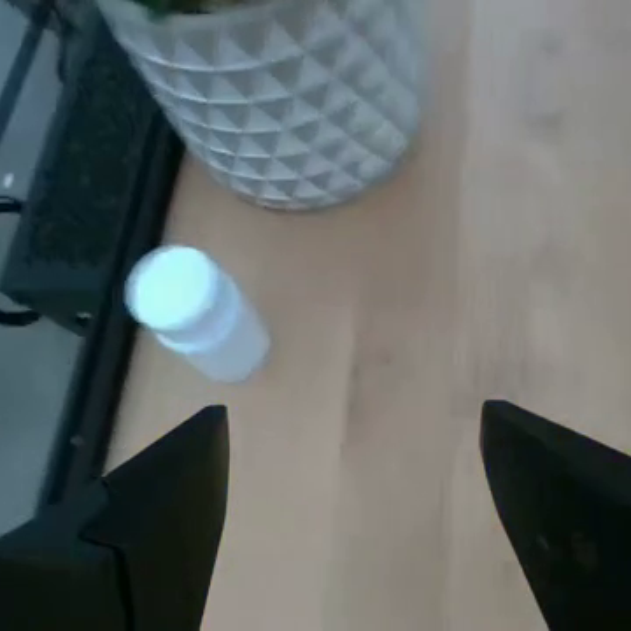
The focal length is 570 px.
Sweeping your eyes across from the right edge, would the white pill bottle @ (186, 300) be seen after or before the midpoint? Answer: after
Fill the blank with left or right so the sentence is correct for the camera view: 'The gripper is not to the ___ of the white pill bottle @ (186, 300).' Answer: left
